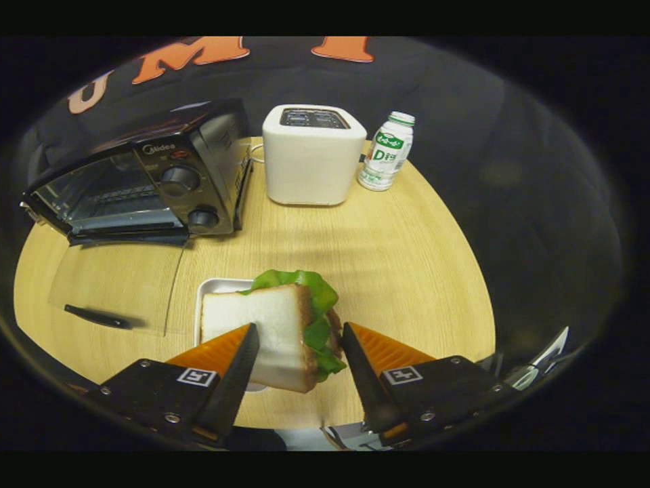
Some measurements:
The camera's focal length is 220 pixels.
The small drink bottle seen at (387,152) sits 0.31 meters from the camera.
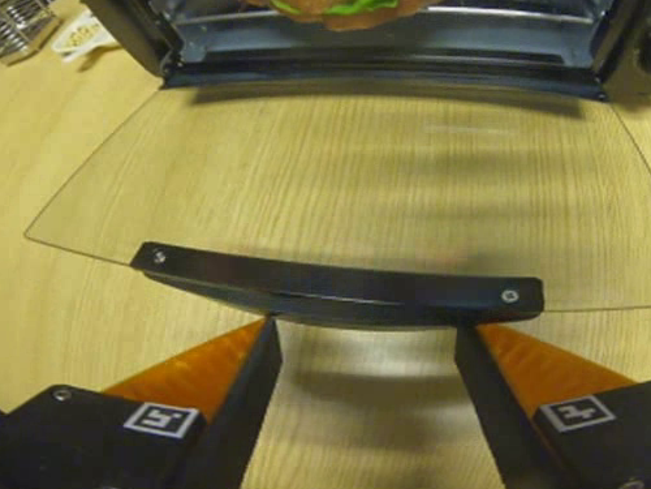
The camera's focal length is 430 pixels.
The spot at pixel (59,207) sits 0.30 meters from the camera.
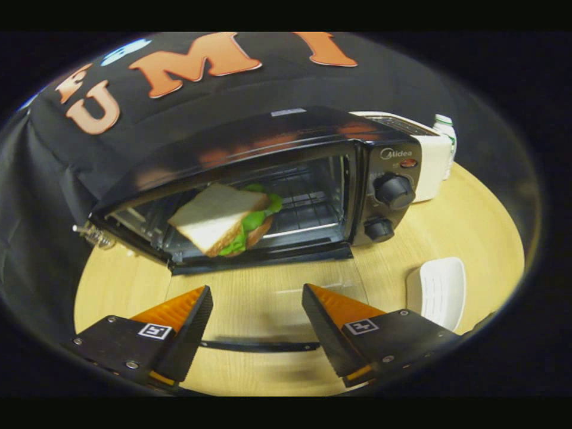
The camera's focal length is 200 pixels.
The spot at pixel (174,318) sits 0.08 meters from the camera.
